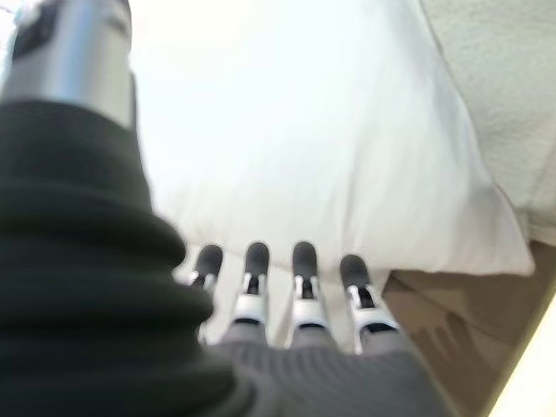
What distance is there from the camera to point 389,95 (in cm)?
36.7

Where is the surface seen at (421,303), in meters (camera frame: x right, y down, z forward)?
(0.216, 0.144, 0.496)

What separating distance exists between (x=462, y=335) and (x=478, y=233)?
0.184 metres

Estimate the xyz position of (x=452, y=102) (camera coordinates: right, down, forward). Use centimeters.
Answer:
(18.9, -11.5, 36.9)

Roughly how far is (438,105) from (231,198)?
0.285 m

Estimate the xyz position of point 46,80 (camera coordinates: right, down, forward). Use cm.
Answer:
(-4.8, -2.7, 6.5)

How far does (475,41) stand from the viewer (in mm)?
388

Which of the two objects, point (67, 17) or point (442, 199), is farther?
point (442, 199)

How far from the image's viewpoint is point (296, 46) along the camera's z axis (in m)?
0.430

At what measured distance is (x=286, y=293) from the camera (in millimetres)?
493

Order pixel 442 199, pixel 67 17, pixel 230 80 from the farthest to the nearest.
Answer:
pixel 230 80, pixel 442 199, pixel 67 17

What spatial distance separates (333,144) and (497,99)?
0.620 feet

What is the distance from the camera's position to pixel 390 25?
37.8 cm

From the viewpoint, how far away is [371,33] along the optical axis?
380 millimetres

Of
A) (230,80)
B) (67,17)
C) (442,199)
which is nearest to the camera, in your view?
(67,17)

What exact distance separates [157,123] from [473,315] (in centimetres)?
60.9

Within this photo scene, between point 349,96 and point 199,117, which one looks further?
point 199,117

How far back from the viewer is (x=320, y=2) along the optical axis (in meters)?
0.416

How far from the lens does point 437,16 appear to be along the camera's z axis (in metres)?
0.396

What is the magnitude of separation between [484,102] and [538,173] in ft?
0.333

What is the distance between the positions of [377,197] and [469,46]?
203 millimetres

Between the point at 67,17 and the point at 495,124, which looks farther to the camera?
the point at 495,124

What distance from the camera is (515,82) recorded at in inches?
15.00
